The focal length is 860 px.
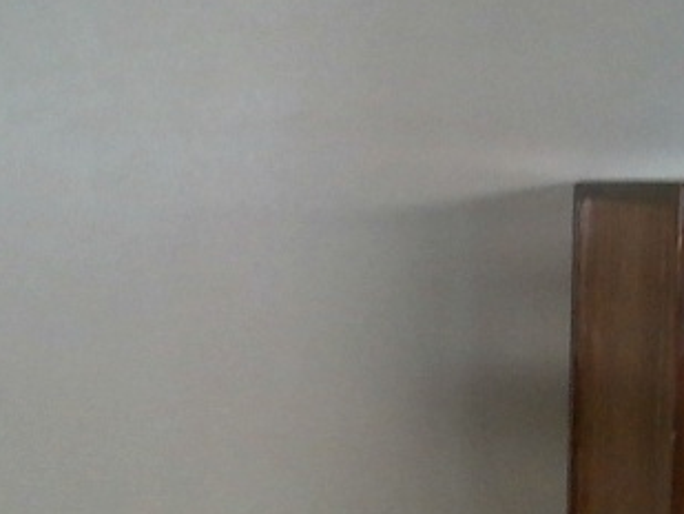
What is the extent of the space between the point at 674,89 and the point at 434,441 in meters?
0.29

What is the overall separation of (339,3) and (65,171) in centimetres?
22.3

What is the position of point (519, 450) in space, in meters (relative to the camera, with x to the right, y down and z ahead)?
(0.124, 0.136, 0.600)

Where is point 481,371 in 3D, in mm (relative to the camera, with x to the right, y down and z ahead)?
(97, 80, 597)

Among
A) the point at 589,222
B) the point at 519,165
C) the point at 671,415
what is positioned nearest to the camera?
the point at 671,415

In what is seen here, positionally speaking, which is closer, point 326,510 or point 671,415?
point 671,415

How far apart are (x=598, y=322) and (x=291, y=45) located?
0.27 metres

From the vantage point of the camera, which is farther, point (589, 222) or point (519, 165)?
point (519, 165)

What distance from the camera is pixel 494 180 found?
1.923 ft

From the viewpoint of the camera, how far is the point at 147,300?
0.61 metres

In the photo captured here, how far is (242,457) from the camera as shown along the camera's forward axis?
0.61m

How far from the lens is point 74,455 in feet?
2.03

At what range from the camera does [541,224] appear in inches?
23.10

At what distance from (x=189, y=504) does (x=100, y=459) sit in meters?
0.07

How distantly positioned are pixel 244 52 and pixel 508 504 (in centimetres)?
36.5

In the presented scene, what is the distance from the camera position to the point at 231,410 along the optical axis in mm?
609

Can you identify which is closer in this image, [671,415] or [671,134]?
[671,415]

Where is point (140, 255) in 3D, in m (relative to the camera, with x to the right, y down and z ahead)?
(-0.141, -0.001, 0.604)

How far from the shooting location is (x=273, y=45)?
58.8 centimetres

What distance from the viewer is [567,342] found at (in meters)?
0.59

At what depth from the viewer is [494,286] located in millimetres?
592

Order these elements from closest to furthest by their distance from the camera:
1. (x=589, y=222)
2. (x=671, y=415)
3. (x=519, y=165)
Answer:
(x=671, y=415)
(x=589, y=222)
(x=519, y=165)

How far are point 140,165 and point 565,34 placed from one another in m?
0.30
